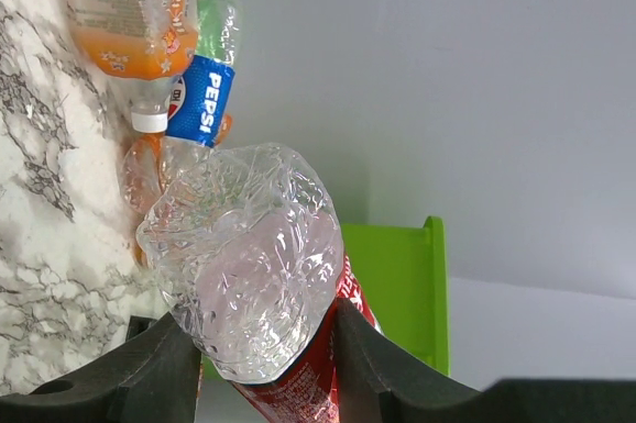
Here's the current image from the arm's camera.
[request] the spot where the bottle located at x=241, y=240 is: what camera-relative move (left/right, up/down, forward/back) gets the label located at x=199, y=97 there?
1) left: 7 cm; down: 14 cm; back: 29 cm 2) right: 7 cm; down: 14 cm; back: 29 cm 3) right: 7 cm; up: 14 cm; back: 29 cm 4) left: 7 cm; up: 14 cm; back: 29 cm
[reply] 2
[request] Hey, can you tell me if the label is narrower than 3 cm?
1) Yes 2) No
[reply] 2
